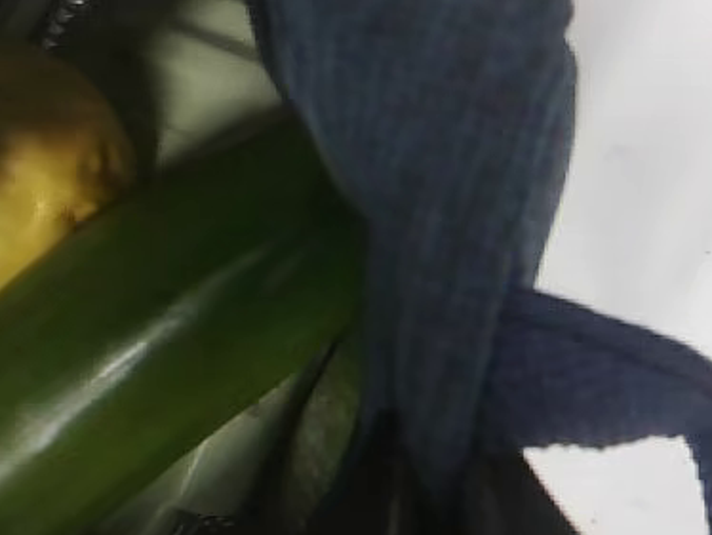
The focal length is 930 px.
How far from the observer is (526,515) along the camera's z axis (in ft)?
0.29

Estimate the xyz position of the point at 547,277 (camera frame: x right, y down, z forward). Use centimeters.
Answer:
(6.8, 0.3, 32.7)

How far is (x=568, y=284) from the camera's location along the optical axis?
1.074 ft

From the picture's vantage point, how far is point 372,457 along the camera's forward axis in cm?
10.1

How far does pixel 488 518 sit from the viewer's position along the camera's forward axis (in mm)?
88

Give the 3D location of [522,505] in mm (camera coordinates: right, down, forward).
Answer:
(16, 23, 90)

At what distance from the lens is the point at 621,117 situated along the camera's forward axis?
32.3cm

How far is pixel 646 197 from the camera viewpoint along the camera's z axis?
32.6cm

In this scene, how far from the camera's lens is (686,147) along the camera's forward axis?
32.5 cm

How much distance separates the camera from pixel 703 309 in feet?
1.08

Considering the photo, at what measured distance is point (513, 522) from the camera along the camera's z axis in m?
0.09

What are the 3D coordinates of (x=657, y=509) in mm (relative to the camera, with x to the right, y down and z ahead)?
(111, 89, 334)
